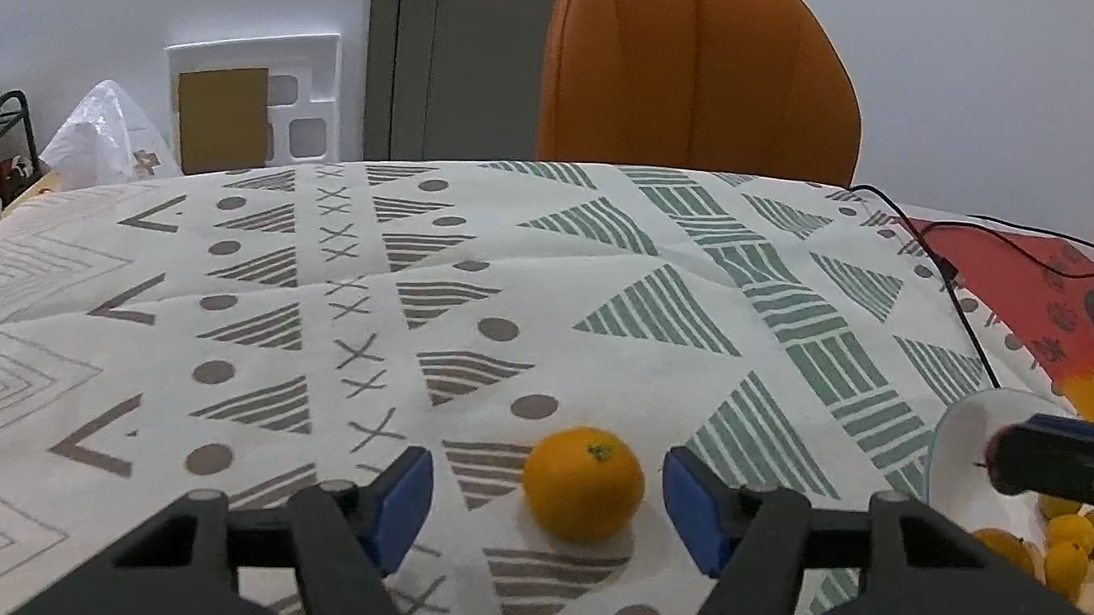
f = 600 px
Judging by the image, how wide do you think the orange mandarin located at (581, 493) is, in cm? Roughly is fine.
about 4 cm
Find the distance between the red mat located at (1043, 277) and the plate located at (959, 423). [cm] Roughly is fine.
about 44 cm
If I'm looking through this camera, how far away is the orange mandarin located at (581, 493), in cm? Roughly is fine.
about 18 cm
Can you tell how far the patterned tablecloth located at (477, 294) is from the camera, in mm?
about 281 mm
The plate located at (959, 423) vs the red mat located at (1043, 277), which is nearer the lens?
the plate
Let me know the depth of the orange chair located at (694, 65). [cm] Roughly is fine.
about 68 cm
